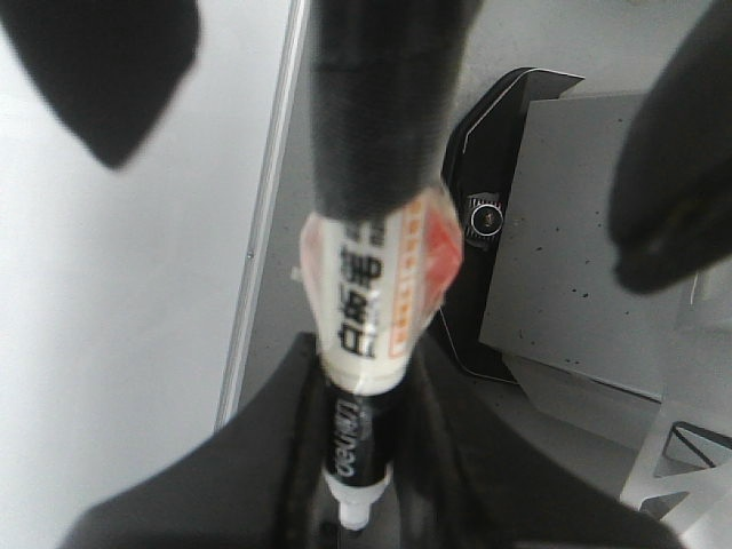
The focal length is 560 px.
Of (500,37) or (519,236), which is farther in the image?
(500,37)

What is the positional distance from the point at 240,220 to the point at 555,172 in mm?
541

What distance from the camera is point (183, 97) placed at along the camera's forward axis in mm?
314

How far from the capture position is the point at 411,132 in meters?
0.076

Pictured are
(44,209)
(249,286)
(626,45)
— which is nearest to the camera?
(44,209)

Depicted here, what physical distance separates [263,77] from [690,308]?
42.6cm

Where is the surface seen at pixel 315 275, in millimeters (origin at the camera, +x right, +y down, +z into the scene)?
(-9, 4, 92)

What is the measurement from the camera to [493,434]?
8.0 cm

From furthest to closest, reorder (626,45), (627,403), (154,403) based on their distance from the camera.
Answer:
(626,45) → (627,403) → (154,403)

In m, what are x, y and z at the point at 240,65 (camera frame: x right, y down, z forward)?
(-0.077, -0.112, 0.345)

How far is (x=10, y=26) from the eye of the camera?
0.220 metres

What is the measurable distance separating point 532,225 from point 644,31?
1.774 feet

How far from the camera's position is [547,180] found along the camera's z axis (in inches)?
31.32

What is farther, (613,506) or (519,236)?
(519,236)

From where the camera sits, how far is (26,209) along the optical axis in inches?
10.04

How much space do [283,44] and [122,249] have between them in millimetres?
171

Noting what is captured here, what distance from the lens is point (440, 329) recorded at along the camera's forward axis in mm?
1009

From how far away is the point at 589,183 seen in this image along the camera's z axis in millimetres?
697

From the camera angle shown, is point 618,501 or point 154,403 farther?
point 154,403

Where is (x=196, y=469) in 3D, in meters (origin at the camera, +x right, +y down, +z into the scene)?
(-0.021, 0.026, 0.068)

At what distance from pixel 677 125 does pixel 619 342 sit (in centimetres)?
57.0

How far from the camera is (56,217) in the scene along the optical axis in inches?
10.52

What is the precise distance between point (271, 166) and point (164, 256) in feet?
0.330
